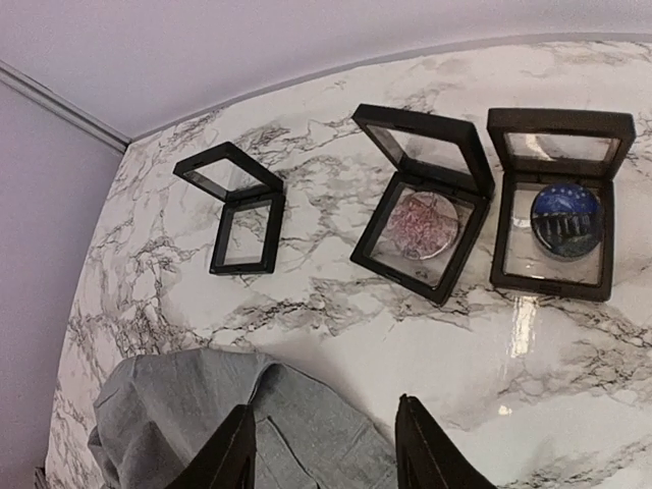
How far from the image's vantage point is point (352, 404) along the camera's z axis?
0.663 ft

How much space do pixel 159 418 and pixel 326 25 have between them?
386 mm

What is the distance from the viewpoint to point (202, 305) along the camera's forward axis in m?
0.312

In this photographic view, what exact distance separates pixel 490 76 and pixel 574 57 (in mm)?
72

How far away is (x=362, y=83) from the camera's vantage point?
0.299 metres

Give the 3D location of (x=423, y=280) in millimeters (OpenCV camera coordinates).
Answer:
(64, 23, 207)

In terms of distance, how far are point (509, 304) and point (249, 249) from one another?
0.211m

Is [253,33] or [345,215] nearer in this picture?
[345,215]

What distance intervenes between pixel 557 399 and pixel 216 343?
10.05 inches

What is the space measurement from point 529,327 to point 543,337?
0.033 feet

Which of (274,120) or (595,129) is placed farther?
(274,120)

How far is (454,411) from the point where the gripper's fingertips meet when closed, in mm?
114

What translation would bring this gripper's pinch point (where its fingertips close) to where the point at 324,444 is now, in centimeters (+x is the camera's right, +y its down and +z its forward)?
(0.3, 7.5, 10.3)

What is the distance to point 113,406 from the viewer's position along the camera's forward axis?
0.261 m

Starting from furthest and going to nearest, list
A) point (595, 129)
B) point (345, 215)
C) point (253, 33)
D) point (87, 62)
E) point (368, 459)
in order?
point (87, 62), point (253, 33), point (345, 215), point (368, 459), point (595, 129)

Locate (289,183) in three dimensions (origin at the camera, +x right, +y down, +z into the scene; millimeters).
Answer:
(-25, -51, 302)

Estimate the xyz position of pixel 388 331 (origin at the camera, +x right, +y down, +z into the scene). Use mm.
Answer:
(43, 55, 209)

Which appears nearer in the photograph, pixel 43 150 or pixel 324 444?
pixel 324 444

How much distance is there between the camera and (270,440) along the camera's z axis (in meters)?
0.217

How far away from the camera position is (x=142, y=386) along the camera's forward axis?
0.850 feet

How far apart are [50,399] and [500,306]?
76.8 cm

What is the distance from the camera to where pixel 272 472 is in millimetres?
206

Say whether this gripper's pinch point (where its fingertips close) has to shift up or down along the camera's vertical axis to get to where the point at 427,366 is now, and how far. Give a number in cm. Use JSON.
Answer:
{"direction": "down", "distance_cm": 2.0}

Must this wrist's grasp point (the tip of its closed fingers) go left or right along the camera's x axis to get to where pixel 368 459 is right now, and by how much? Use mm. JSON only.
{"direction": "right", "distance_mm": 28}

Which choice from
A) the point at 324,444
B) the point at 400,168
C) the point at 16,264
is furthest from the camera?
the point at 16,264

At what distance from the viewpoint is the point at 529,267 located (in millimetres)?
169

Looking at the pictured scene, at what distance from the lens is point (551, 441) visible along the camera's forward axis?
0.440ft
